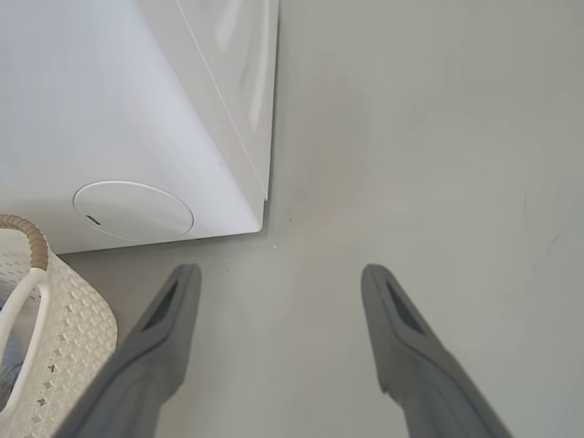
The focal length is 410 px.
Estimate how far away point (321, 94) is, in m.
0.489
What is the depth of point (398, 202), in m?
0.388
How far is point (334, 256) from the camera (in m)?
0.379
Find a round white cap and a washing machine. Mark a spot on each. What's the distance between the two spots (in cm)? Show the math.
Round white cap: at (132, 209), depth ≈ 37.1 cm
Washing machine: at (69, 78), depth ≈ 23.8 cm
Difference across the image ≈ 7.9 cm
Depth difference = 37.1 - 23.8 = 13.3 cm
Total distance = √(difference across the image² + depth difference²) = √(7.9² + 13.3²) = 15.5 cm
